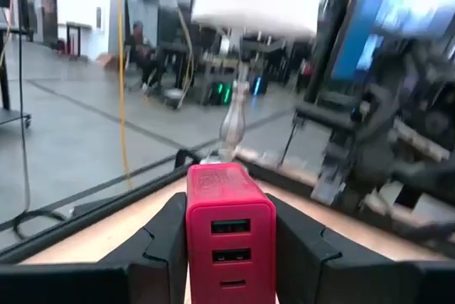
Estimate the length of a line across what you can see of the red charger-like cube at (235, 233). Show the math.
Real size ≈ 2.7 cm
Edges: (187, 233), (275, 233)
Size in the image = 275 - 187 = 88 px
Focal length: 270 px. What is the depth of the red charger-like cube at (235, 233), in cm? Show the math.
Depth = focal length × real size / size in the image = 270 × 2.7 / 88 = 8.3 cm
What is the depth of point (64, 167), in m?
2.229
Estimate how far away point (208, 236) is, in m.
0.082
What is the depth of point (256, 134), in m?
3.706
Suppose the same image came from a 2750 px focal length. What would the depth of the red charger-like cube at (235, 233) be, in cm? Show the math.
Depth = focal length × real size / size in the image = 2750 × 2.7 / 88 = 84.4 cm
